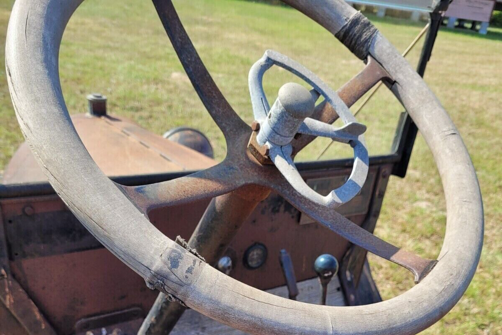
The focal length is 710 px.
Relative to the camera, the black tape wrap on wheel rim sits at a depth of seventy-nine centimetres.
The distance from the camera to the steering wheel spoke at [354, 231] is sixty-nine centimetres.
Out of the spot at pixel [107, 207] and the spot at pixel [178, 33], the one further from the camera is the spot at pixel [178, 33].
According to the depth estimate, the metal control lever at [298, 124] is sixty-four centimetres from the camera.
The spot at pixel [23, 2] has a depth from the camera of sixty centimetres.
